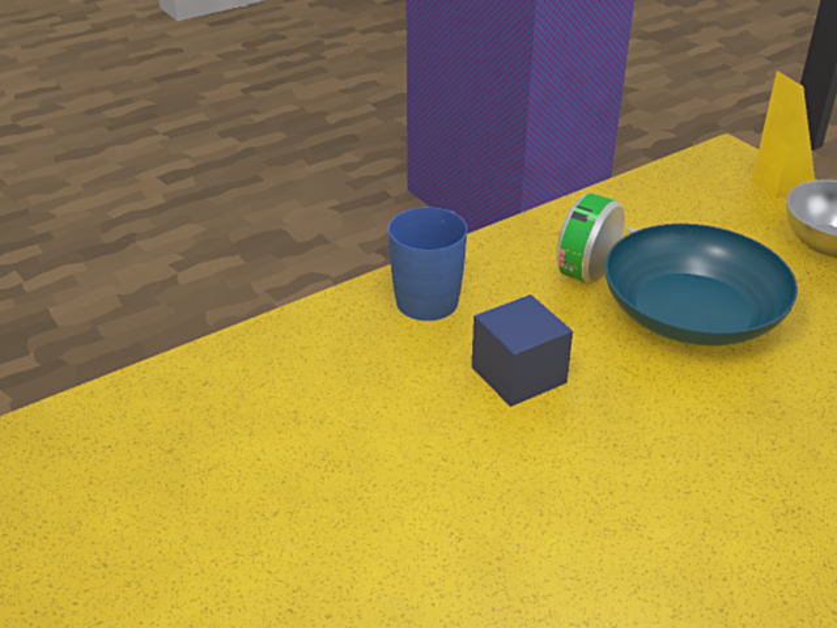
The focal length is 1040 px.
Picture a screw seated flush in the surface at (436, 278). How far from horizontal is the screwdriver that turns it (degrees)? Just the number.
3
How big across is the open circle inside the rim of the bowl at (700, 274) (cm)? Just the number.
17.0
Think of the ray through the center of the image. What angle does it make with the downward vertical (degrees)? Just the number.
52
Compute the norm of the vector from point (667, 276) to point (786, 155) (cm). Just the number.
22.5
